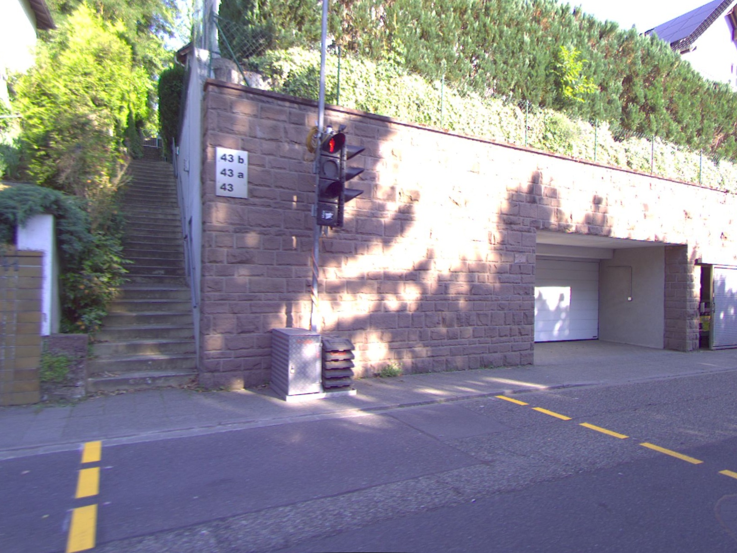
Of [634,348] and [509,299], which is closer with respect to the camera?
[509,299]

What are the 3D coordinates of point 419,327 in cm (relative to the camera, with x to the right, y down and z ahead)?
(82, 80, 733)

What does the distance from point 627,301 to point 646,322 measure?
71 centimetres

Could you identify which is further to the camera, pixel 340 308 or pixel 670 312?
pixel 670 312

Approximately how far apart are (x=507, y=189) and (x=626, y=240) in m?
5.28

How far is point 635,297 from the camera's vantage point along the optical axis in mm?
11933

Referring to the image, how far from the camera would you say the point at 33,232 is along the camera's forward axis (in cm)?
511

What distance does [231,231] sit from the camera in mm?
5954

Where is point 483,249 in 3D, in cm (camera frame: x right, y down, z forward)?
(203, -46, 801)

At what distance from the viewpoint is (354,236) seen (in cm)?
681

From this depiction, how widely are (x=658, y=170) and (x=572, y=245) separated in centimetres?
285

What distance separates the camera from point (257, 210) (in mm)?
6137

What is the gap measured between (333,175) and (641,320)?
32.5 ft

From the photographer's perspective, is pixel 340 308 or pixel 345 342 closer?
pixel 345 342

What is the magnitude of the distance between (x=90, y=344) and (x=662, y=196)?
1169cm

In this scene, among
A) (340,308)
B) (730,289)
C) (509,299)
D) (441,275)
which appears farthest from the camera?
(730,289)

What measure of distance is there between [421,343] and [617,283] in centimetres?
781

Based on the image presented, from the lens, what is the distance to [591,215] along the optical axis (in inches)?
369

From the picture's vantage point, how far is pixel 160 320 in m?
6.86

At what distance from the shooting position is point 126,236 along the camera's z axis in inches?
388

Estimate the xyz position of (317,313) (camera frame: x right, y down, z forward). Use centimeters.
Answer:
(-74, 50, 648)

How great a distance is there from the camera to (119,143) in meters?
6.11

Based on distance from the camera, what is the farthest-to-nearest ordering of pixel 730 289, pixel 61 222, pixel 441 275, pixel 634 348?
pixel 730 289 > pixel 634 348 > pixel 441 275 > pixel 61 222
